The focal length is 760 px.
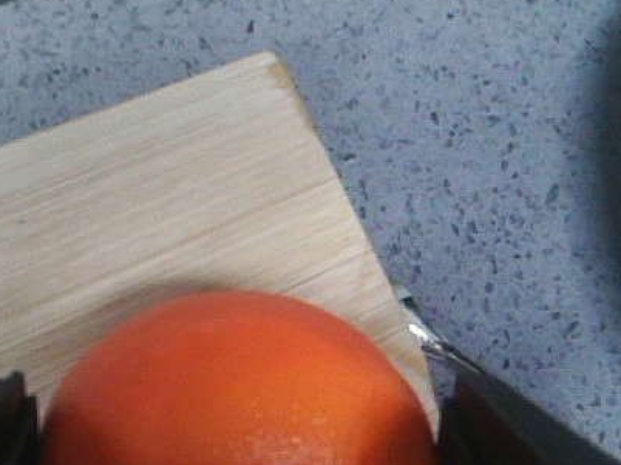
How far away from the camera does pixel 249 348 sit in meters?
0.107

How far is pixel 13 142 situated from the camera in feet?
0.518

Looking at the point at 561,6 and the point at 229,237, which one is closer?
the point at 229,237

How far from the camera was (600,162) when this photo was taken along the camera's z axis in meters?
0.216

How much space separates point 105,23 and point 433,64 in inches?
3.40

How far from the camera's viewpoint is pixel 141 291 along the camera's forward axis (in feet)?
0.523

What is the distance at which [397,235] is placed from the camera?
0.194 metres

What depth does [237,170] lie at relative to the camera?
0.558 feet

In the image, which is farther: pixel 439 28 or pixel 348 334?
pixel 439 28

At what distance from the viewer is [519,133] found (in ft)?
0.691

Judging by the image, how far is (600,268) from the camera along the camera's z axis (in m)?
0.208

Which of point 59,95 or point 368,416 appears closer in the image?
point 368,416

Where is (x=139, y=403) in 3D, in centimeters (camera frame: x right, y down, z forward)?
(-2.3, 2.3, 10.1)

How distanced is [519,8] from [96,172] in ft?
0.422

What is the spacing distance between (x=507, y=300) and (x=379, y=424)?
0.102 meters

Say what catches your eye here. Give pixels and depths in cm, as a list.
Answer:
- orange (238, 458): 9.6 cm

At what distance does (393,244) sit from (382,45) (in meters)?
0.054

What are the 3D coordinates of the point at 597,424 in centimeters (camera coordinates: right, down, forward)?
(7.1, 4.8, 19.8)
